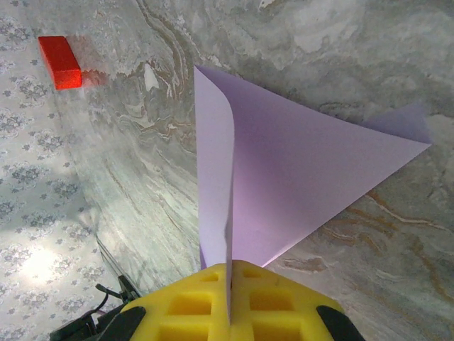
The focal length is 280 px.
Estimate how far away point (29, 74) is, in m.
0.591
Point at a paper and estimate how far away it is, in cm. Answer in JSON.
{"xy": [281, 163], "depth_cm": 10.9}
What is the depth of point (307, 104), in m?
0.095
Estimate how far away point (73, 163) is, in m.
0.662
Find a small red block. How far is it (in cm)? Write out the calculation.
Pixel: (64, 67)
Edges: (50, 36), (71, 87)
Size in pixels = √((71 - 50)² + (87 - 36)²) = 55 px
Physical size ≈ 6.7 cm
Distance = focal length × physical size / size in pixels = 280 × 6.7 / 55 = 34.1 cm
